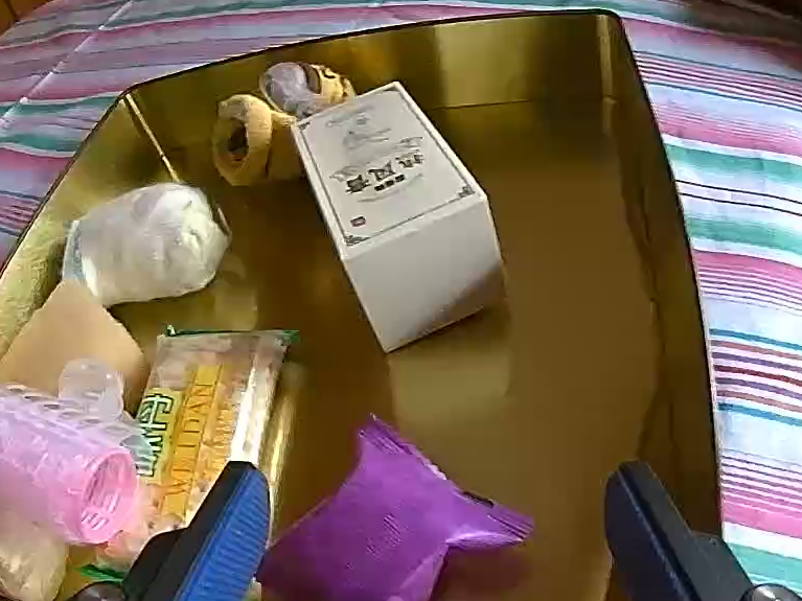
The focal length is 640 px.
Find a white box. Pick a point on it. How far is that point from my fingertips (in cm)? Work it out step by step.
Where the fingertips would meet: at (440, 475), depth ≈ 12.9 cm
White box: at (398, 207), depth ≈ 21.3 cm
Ahead = object depth - fingertip depth = 21.3 - 12.9 = 8.4 cm
Right of the fingertips ≈ -1.3 cm
Down from the fingertips ≈ -6.7 cm
Distance = sqrt(ahead^2 + right^2 + down^2) = sqrt(8.4^2 + (-1.3)^2 + (-6.7)^2) = 10.8 cm
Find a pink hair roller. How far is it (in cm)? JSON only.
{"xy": [48, 474], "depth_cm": 15.9}
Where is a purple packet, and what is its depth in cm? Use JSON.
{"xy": [388, 541], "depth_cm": 15.3}
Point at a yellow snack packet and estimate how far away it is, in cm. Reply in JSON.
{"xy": [210, 416], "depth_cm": 20.6}
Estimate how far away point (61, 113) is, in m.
0.45
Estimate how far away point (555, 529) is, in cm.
18.9
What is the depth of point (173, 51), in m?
0.47
